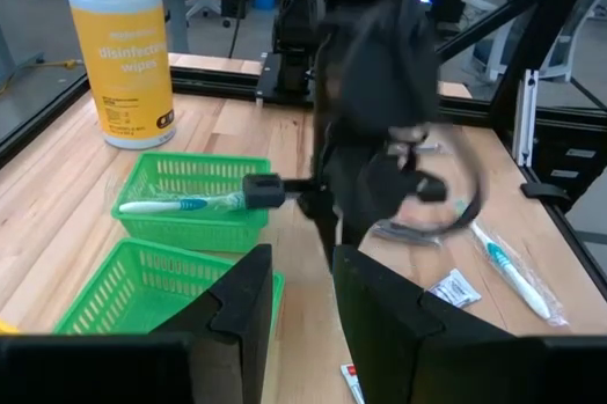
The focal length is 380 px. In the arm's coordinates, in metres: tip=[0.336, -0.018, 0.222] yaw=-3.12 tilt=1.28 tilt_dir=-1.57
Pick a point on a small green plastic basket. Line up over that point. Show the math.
Small green plastic basket: at (153, 276)
Spot straight below the gripper: below the picture
Offset right in the picture ≈ -0.106 m
Offset up in the picture ≈ 0.162 m
Picture right, in the arm's axes = (cos(yaw), sin(yaw)) = (cos(-3.12), sin(-3.12)) = (-1.000, -0.022)
Picture up, in the arm's axes = (-sin(yaw), cos(yaw)) = (0.022, -1.000)
Move = offset right × picture right + offset up × picture up = -0.106 × (-1.000, -0.022) + 0.162 × (0.022, -1.000) = (0.110, -0.160) m
Target = tip + move = (0.336, -0.018) + (0.110, -0.160) = (0.446, -0.178) m
Length of the move = √(0.110² + (-0.160)²) = 0.194 m
Lined up before the move (within 0.02 m)? 0.194 ≥ 0.02, so no
